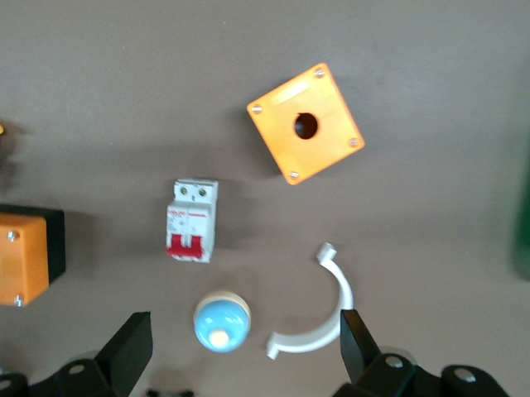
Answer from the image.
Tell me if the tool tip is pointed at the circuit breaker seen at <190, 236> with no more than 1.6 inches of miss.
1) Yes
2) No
2)
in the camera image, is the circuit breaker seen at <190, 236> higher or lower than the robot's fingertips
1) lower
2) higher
2)
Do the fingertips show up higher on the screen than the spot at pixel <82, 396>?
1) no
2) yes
2)
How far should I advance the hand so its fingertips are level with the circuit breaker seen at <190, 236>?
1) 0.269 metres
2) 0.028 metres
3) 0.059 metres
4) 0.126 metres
4)
